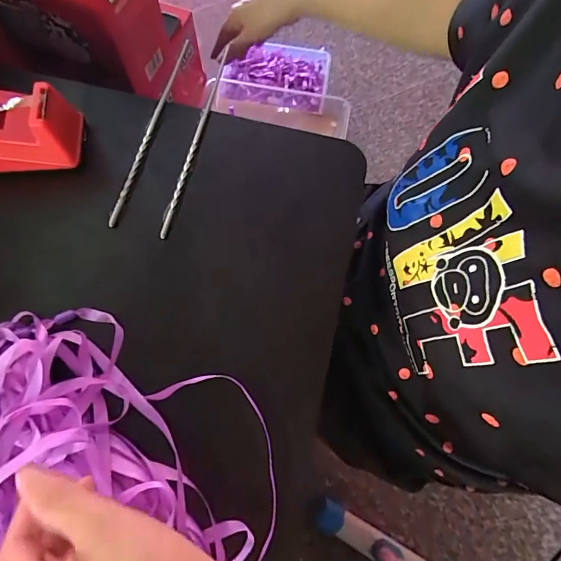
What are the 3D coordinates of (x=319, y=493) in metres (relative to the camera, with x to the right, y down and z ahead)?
(0.087, 0.479, 1.019)

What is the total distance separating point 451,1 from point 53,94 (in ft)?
1.386

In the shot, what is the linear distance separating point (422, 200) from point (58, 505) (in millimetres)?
287

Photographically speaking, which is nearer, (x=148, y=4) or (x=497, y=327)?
(x=497, y=327)

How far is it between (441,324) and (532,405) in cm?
6.8

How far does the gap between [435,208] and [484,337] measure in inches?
3.68

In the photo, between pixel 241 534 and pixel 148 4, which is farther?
pixel 148 4

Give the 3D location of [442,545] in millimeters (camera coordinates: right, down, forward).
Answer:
(373, 601, 1060)

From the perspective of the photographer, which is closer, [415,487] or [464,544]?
[415,487]

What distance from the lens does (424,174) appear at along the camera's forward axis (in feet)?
0.984

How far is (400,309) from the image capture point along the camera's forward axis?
1.079ft

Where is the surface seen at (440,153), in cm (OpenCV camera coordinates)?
(11.2, -9.2, 28.6)

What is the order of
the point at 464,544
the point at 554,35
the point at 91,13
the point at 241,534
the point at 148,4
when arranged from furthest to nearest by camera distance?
1. the point at 464,544
2. the point at 148,4
3. the point at 91,13
4. the point at 241,534
5. the point at 554,35

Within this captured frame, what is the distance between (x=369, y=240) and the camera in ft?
1.429

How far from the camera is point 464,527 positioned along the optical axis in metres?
1.071

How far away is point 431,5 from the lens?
42.7 centimetres

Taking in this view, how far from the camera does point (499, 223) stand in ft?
0.793

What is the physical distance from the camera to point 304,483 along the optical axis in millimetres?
1016

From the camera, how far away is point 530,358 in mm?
223

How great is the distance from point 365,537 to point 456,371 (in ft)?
2.991

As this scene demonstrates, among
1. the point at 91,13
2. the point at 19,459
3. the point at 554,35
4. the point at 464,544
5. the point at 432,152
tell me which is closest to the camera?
the point at 554,35

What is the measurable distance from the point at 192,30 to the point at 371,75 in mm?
886

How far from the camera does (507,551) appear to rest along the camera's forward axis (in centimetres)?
105.0
